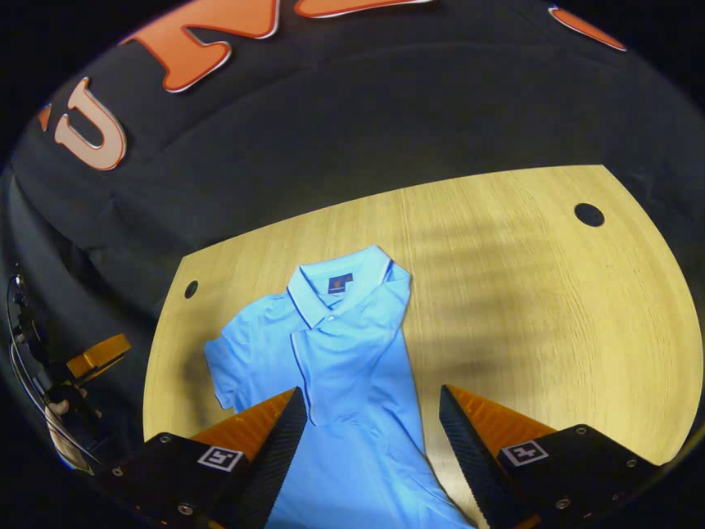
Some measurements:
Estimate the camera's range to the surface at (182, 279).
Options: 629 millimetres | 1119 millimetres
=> 629 millimetres
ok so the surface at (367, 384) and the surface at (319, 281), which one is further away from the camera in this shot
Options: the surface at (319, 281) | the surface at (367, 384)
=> the surface at (319, 281)
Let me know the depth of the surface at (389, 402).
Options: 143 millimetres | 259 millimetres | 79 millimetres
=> 259 millimetres
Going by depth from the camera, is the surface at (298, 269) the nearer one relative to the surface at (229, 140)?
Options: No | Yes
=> No
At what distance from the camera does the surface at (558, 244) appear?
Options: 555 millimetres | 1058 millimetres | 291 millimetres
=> 291 millimetres
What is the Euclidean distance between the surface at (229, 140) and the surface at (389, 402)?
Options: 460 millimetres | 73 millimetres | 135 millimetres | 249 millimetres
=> 460 millimetres
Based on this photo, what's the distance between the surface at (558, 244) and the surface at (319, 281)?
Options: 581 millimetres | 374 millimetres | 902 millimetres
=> 374 millimetres
